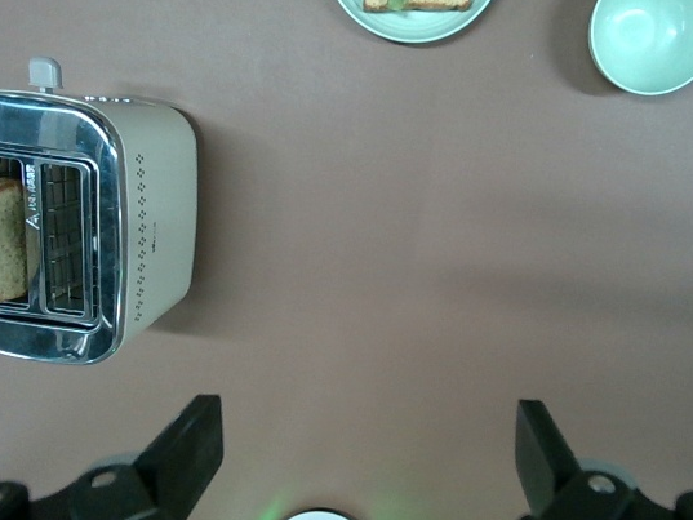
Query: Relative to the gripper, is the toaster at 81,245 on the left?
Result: yes
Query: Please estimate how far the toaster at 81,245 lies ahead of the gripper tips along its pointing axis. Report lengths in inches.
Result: 11.5 inches from the fingertips.
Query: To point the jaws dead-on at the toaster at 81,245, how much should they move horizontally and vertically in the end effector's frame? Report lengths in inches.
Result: Move the gripper 11.1 inches left and 1.2 inches up.
